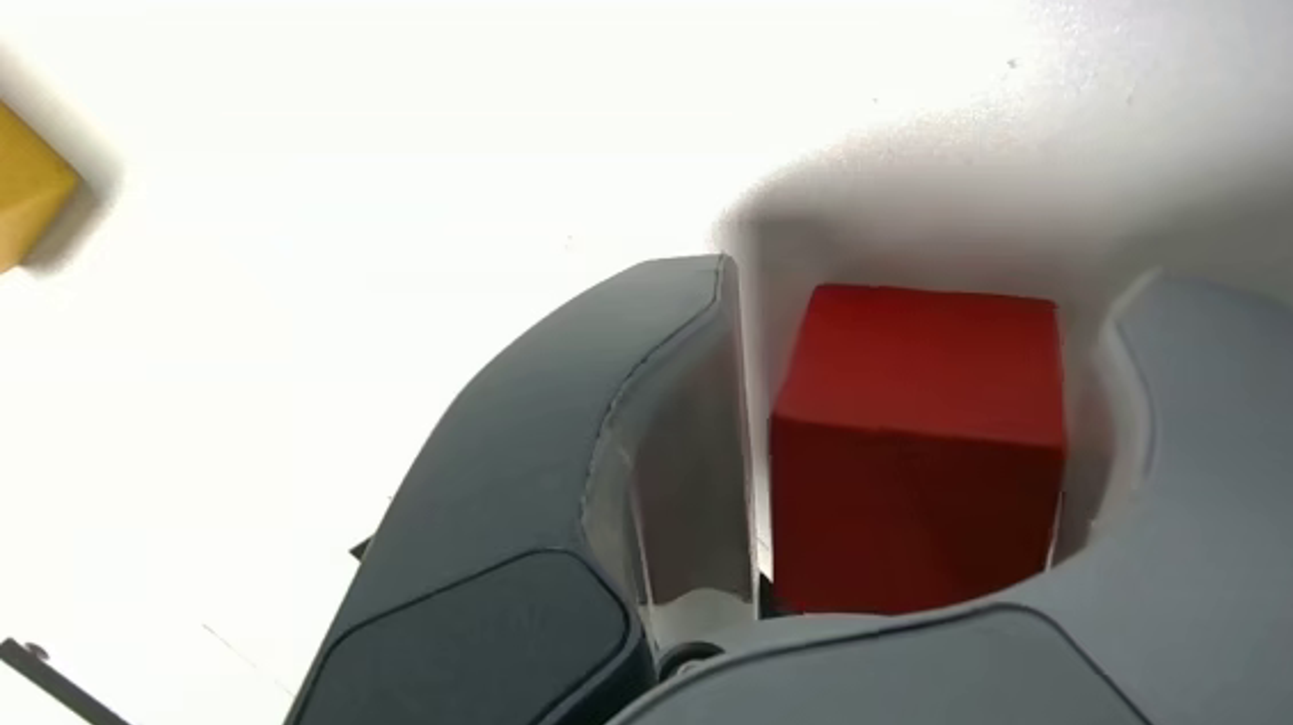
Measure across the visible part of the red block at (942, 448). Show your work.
Physical size ≈ 3.9 cm
Endpoints: (770, 448), (1065, 448)
Apparent size = 1065 − 770 = 295 px
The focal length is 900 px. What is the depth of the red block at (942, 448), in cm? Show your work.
Distance = focal length × physical size ÷ apparent size = 900 × 3.9 ÷ 295 = 11.9 cm
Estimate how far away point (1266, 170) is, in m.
0.13
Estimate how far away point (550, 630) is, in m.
0.07
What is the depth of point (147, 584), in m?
0.27
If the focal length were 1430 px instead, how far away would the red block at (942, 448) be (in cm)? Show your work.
Distance = focal length × physical size ÷ apparent size = 1430 × 3.9 ÷ 295 = 18.9 cm
